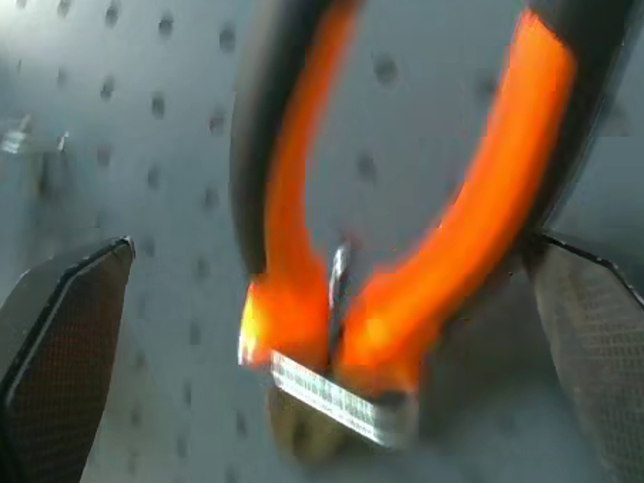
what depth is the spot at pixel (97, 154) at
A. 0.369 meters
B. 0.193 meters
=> B
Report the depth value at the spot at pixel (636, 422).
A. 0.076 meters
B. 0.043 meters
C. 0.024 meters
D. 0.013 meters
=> A
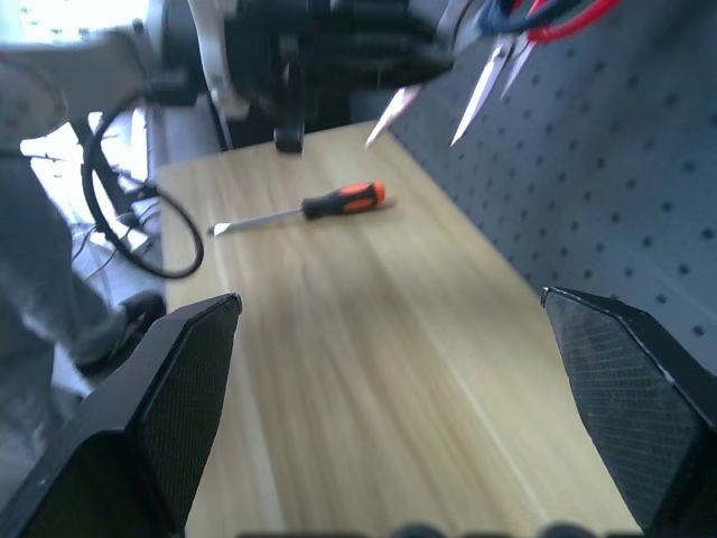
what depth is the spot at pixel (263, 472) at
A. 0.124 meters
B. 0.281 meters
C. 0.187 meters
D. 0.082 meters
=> B
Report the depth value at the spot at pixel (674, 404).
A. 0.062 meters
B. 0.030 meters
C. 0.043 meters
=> A
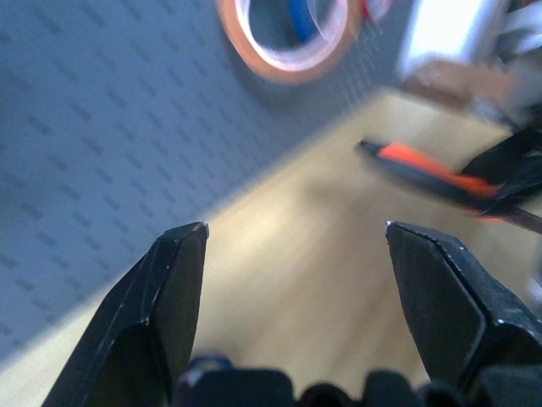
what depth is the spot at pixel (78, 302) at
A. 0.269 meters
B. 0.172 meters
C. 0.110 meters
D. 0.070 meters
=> A
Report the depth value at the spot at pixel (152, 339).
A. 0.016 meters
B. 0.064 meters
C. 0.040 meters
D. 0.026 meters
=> B
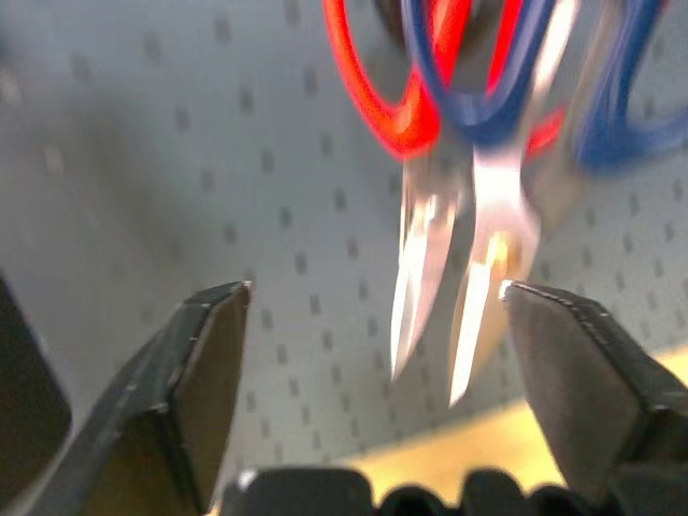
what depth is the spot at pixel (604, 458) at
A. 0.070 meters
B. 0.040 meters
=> A
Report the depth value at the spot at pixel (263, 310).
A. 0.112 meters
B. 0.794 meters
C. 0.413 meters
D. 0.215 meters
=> D
